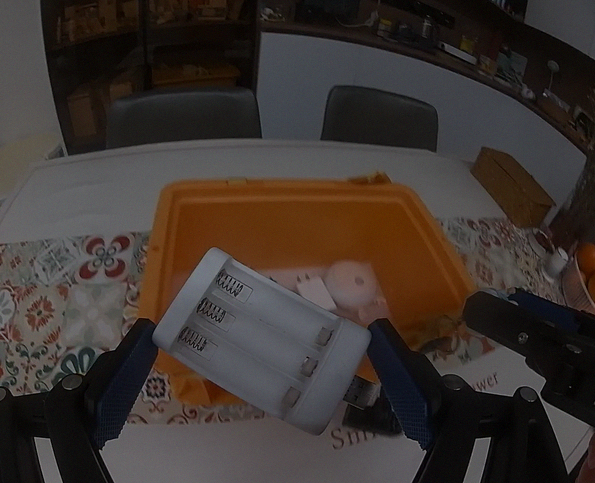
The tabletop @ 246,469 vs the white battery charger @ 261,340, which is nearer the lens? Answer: the white battery charger
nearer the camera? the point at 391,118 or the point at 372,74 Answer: the point at 391,118
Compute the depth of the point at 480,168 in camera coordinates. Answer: about 0.742 m
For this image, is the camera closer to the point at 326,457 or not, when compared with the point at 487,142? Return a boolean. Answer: true
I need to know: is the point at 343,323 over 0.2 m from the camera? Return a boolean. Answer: false
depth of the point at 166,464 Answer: about 0.213 m
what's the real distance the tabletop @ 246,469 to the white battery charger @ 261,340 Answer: about 0.224 m
